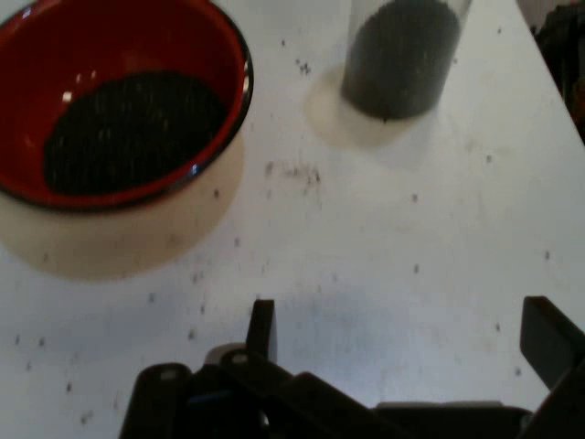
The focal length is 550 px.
the spot at pixel column 66, row 95 depth from viewpoint - 0.359 metres.
Euclidean distance the bowl at column 119, row 100 to the spot at pixel column 295, row 51 - 0.124 metres.
line length the jar at column 401, row 54 to the spot at pixel column 484, row 396 - 0.190 metres.
d(the spot at pixel column 387, row 253, the spot at pixel column 202, row 17) - 0.175 metres.
